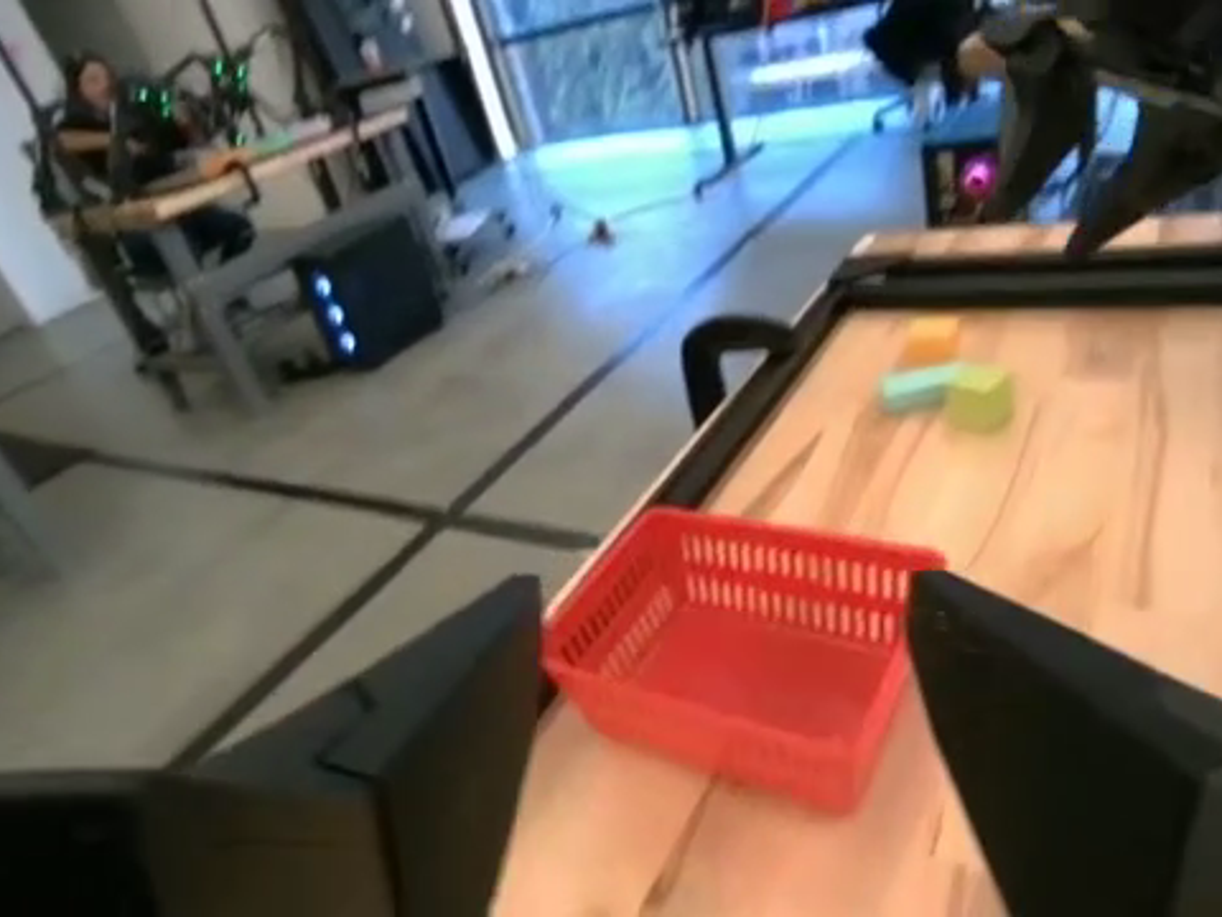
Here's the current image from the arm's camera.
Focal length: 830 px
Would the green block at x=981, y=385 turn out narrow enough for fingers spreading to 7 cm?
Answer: yes
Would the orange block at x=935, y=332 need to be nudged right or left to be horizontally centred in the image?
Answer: left
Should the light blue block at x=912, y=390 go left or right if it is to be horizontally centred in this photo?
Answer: left
